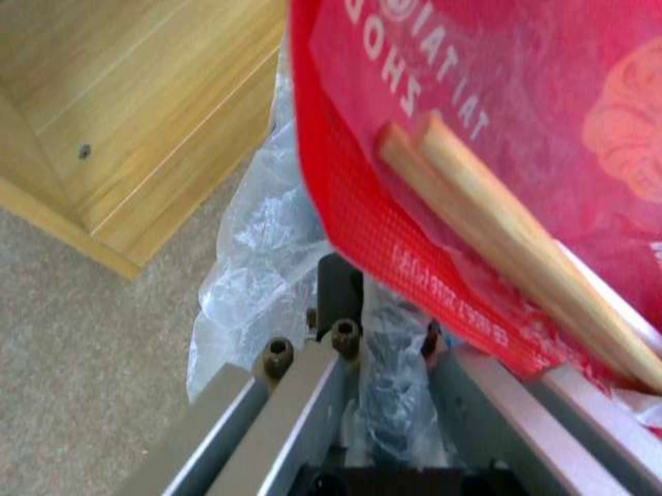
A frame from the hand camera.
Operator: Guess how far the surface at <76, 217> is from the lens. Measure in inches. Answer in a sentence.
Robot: Measured from the camera, the surface at <76, 217> is 12.2in away.
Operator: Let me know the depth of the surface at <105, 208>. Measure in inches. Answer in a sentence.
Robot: The surface at <105, 208> lies at roughly 12.7in from the camera.
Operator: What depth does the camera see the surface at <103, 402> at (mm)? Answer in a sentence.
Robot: The surface at <103, 402> appears at a camera distance of 369mm.
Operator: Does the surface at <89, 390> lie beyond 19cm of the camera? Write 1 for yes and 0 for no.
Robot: 1
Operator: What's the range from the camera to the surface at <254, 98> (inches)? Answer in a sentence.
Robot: In this image, the depth of the surface at <254, 98> is roughly 15.7in.
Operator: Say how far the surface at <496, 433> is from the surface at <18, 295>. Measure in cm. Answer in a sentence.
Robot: distance from the surface at <496, 433> to the surface at <18, 295> is roughly 52.4cm
